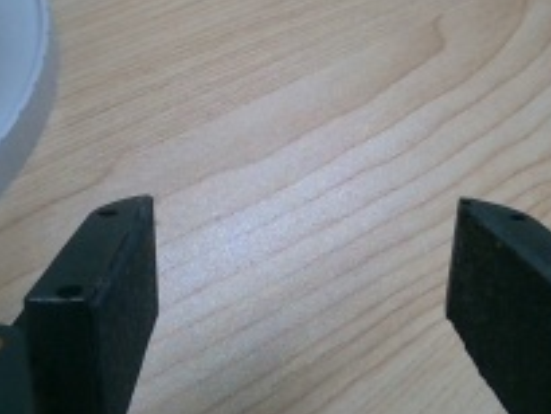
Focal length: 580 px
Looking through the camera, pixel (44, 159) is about 0.156 m away.
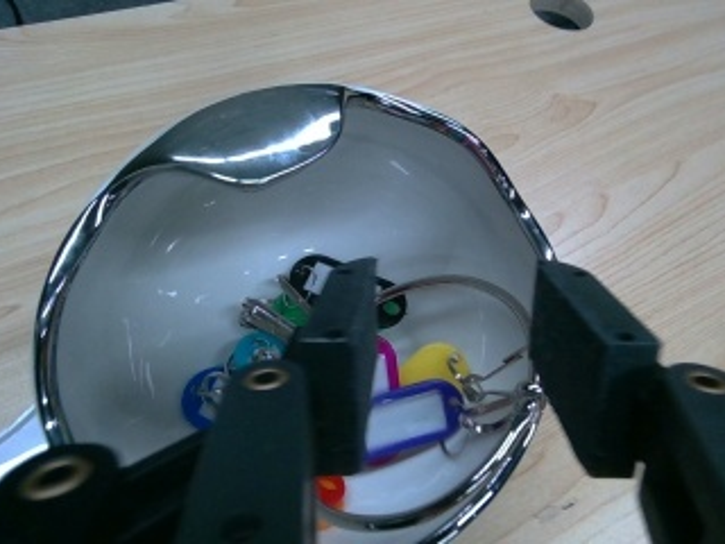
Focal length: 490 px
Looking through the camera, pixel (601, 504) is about 0.188 m away.
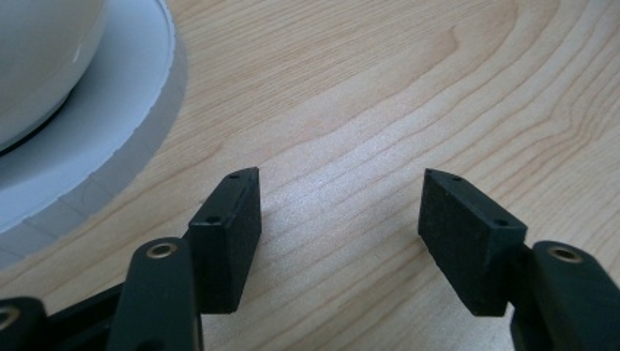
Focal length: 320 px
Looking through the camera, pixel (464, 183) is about 0.082 m away.
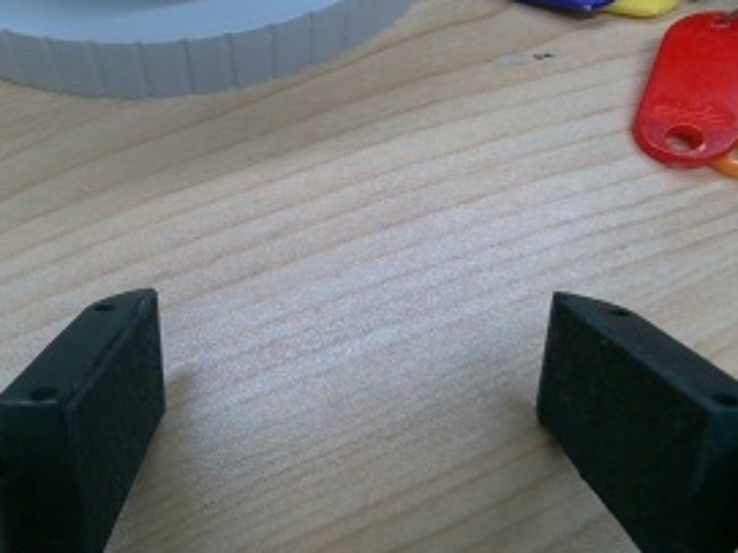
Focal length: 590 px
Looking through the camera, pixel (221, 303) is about 0.112 m away.
